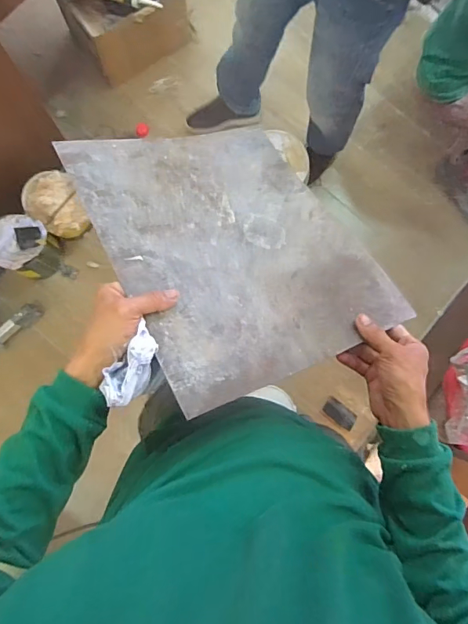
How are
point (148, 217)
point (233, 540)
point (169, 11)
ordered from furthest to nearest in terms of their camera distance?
point (169, 11)
point (148, 217)
point (233, 540)

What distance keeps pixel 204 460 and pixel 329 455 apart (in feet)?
0.49

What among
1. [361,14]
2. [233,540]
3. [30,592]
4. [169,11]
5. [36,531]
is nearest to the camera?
[30,592]

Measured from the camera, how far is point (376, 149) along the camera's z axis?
5.114ft

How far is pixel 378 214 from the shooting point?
5.320 ft

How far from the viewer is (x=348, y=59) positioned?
3.057 feet

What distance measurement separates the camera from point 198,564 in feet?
0.92

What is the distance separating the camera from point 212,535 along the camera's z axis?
314 millimetres

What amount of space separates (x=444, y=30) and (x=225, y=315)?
44.41 inches

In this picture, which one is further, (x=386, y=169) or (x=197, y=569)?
(x=386, y=169)

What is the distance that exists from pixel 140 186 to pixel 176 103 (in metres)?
1.17

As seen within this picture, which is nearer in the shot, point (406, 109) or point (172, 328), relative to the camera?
point (172, 328)

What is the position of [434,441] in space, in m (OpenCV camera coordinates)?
(0.209, 0.135, 0.472)

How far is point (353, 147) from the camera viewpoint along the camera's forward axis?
1558mm

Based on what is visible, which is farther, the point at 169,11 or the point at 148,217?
the point at 169,11

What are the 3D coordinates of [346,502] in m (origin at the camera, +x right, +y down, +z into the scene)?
(0.105, 0.178, 0.423)

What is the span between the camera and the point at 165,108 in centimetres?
159.7

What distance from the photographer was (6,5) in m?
0.99

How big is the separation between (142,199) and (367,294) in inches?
12.06

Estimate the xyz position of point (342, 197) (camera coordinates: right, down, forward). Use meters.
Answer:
(0.371, -0.392, 1.544)

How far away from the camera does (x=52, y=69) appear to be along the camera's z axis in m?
1.68

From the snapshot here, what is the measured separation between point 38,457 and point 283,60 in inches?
53.33

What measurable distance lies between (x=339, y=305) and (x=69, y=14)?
142.3cm
